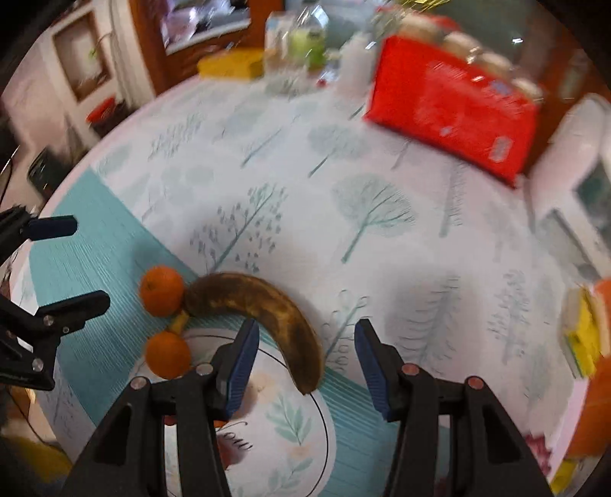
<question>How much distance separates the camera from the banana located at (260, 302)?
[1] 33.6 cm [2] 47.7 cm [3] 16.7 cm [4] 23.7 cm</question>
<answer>[3] 16.7 cm</answer>
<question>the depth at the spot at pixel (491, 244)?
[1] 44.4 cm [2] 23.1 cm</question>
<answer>[2] 23.1 cm</answer>
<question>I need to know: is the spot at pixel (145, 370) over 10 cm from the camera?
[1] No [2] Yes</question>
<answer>[2] Yes</answer>
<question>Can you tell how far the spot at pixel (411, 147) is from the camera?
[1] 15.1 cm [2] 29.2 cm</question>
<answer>[2] 29.2 cm</answer>
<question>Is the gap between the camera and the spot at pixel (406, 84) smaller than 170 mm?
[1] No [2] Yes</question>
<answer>[1] No</answer>
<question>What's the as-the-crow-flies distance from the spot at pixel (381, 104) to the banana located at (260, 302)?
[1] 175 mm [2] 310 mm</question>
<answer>[2] 310 mm</answer>
